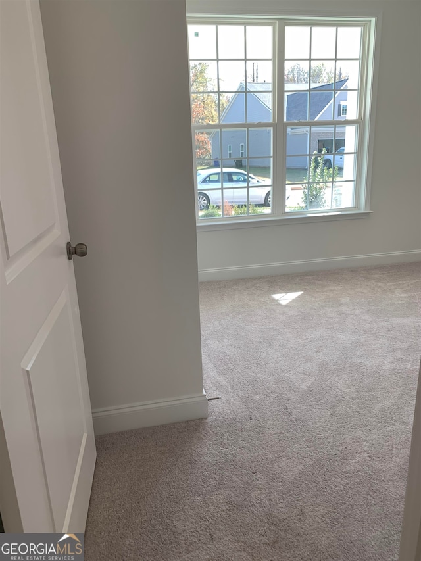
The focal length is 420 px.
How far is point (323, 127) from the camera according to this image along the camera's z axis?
4098 mm

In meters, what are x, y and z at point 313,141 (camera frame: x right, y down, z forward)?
(1.02, -1.37, 4.11)

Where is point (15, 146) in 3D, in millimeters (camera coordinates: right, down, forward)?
(-442, -304, 943)

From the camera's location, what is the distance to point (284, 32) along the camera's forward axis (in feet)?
12.3

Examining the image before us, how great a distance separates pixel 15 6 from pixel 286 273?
3.51 m

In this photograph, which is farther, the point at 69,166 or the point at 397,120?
the point at 397,120

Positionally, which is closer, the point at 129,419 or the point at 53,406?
the point at 53,406

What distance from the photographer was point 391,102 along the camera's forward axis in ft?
13.1

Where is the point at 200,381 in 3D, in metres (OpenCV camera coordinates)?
(-0.05, 0.49, 2.00)

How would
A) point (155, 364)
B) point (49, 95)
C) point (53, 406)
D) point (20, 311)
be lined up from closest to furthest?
point (20, 311)
point (53, 406)
point (49, 95)
point (155, 364)

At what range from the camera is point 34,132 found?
111cm

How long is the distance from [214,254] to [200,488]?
106 inches

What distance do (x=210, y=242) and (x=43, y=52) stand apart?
2809mm

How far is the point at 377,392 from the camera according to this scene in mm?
2195

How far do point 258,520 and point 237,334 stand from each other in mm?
1550

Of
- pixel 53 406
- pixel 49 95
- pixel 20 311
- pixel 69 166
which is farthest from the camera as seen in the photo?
pixel 69 166

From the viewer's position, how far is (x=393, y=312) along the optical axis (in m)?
3.24

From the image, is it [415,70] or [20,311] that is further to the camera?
[415,70]

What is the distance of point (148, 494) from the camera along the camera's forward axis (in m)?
1.58

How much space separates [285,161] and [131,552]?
354 cm

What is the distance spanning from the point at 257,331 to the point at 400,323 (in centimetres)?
105

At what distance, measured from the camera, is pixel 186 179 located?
173cm

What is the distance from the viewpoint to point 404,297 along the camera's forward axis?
3.52 metres
